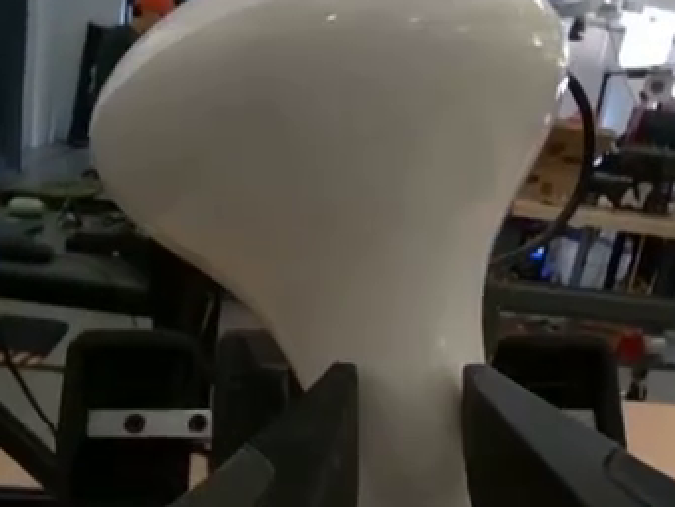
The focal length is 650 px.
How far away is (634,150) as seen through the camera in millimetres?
2321

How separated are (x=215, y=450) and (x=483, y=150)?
0.420 feet

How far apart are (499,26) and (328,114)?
32 mm

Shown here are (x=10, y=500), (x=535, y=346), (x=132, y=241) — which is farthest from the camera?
(x=132, y=241)

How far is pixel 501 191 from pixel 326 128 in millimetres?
33

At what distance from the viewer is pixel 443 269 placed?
0.363ft

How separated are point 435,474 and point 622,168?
8.216 feet

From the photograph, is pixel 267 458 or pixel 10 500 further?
pixel 10 500

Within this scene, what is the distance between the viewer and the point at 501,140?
4.36 inches

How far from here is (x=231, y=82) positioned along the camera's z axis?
0.107m

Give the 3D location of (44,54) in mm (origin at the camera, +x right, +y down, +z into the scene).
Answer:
(-2211, -1494, 4945)

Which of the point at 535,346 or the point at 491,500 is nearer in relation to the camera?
the point at 491,500

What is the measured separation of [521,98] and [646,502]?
0.070 m

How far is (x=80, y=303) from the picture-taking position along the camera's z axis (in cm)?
95.9

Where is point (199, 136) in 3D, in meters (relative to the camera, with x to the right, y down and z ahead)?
(-0.023, -0.020, 0.110)

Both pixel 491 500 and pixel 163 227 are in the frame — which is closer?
pixel 491 500

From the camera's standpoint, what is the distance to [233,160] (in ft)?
0.362

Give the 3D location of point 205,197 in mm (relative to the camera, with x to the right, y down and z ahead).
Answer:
(-23, -10, 114)

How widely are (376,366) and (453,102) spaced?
45 millimetres

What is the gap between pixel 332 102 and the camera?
105mm

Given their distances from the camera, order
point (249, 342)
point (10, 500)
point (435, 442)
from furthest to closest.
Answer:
point (10, 500) > point (249, 342) > point (435, 442)

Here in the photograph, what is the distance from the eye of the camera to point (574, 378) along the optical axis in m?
0.226

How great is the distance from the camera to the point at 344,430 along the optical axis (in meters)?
0.080
